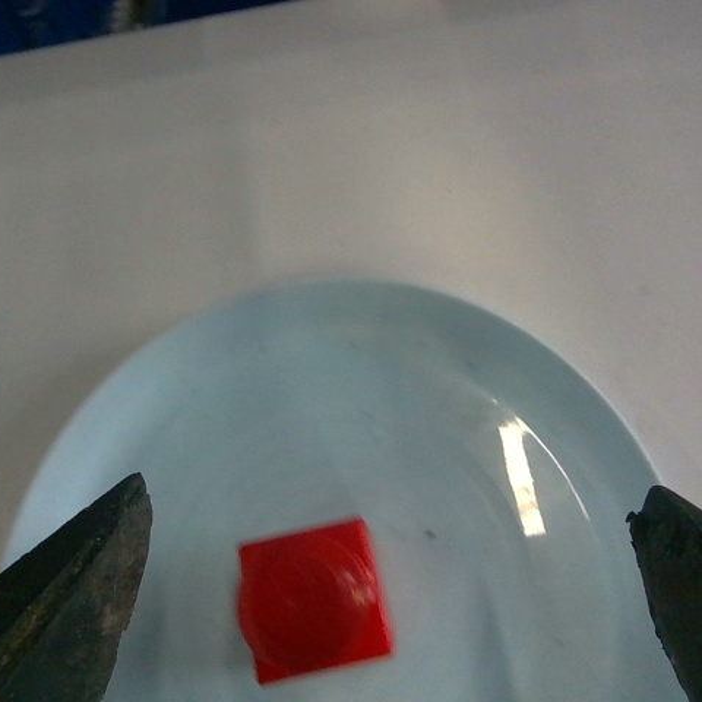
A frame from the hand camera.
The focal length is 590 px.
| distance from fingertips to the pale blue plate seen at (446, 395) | 4 in |
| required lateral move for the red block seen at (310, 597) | left |
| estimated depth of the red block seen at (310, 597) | 5 in |
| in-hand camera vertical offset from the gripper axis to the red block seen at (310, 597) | 1 in down |
